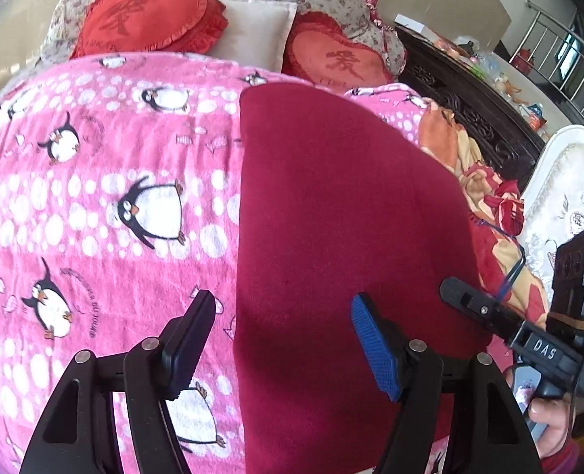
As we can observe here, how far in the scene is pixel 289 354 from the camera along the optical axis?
0.119 metres

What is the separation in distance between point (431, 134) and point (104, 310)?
488 mm

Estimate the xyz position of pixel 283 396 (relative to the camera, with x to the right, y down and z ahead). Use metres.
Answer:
(-0.004, 0.083, 0.110)

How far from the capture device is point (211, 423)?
0.118 metres

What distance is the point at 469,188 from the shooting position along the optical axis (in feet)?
1.313

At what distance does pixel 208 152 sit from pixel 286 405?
17.8 cm

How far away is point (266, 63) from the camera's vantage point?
544 millimetres

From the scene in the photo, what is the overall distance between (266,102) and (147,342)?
0.601 feet

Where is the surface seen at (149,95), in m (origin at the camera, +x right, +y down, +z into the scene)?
(-0.141, -0.142, 0.189)

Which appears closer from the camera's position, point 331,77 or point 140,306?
point 140,306

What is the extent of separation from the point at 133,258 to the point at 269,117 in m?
0.141

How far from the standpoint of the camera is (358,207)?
0.154 metres

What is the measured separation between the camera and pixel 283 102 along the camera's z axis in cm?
17.8

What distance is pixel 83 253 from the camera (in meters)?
0.131

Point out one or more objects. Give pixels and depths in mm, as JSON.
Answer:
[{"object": "pink penguin blanket", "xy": [96, 223], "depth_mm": 138}, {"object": "dark red garment", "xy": [346, 223], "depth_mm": 149}, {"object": "white pillow", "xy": [254, 33], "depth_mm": 479}]

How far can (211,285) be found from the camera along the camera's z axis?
159 millimetres

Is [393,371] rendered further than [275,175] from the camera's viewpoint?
No

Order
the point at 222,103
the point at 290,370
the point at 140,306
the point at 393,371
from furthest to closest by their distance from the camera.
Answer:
the point at 222,103 → the point at 140,306 → the point at 290,370 → the point at 393,371
